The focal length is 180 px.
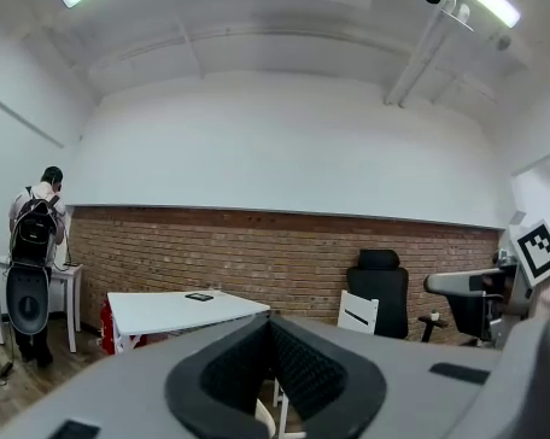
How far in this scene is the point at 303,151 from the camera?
60.53 inches

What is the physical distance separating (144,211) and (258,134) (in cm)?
135.5

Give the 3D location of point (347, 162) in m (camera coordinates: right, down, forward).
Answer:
(0.649, -0.507, 1.525)

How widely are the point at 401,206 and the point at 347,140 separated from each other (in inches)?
30.34

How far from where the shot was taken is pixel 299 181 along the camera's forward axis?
4.865 ft

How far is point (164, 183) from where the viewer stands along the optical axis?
147.1cm

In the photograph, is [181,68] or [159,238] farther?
[181,68]

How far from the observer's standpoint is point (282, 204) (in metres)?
1.444

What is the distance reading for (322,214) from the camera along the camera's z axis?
1459 millimetres

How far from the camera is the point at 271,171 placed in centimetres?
149.5

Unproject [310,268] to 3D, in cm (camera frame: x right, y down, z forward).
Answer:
(29.7, 40.5, 146.8)

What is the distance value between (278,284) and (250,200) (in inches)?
28.21

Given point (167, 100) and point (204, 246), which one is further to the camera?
point (167, 100)

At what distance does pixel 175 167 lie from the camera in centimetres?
150.2

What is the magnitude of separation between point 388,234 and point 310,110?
140.3cm

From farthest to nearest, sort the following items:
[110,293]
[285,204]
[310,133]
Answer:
[310,133] > [285,204] > [110,293]

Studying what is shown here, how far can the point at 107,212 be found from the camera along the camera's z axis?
155.4 centimetres

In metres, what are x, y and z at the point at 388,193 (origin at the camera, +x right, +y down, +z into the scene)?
(1.014, -0.230, 1.477)

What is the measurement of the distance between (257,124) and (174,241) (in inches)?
52.52

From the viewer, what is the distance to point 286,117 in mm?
1611

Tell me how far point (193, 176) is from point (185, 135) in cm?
48.5

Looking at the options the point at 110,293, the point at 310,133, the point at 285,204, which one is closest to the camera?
the point at 110,293
